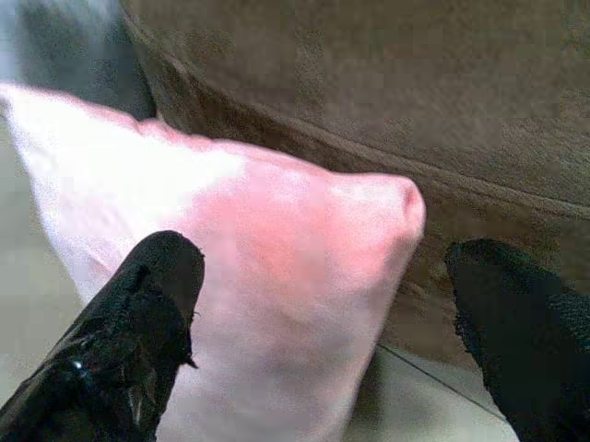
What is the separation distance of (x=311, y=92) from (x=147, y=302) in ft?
0.506

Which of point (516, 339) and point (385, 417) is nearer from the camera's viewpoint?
point (516, 339)

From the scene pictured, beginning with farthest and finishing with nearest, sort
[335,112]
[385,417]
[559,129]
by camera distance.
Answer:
[385,417] → [335,112] → [559,129]

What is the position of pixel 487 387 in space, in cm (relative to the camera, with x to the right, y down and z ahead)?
(4.2, 3.8, 8.1)

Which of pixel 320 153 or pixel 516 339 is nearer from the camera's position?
pixel 516 339

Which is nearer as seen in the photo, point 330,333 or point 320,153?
point 330,333

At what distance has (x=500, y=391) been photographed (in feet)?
0.252

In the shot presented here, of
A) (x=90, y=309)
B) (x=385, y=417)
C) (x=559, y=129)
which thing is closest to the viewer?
(x=90, y=309)

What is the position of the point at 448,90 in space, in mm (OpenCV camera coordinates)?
(70, -57, 167)

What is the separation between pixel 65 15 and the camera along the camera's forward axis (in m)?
0.323

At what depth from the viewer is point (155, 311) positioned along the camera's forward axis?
2.82 inches

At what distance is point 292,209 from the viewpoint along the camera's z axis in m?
0.159

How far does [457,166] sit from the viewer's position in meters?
0.172

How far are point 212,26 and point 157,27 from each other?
5.8 cm

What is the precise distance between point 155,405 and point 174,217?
123mm

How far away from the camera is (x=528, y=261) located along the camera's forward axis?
82 millimetres

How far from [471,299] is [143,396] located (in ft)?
0.246

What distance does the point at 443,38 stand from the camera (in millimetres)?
173

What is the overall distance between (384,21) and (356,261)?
12.1 cm

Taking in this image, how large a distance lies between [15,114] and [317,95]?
0.627 ft

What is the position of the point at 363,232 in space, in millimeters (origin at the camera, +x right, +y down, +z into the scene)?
(28, 6, 151)

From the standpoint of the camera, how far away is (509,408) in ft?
0.241

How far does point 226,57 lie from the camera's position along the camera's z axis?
224 mm
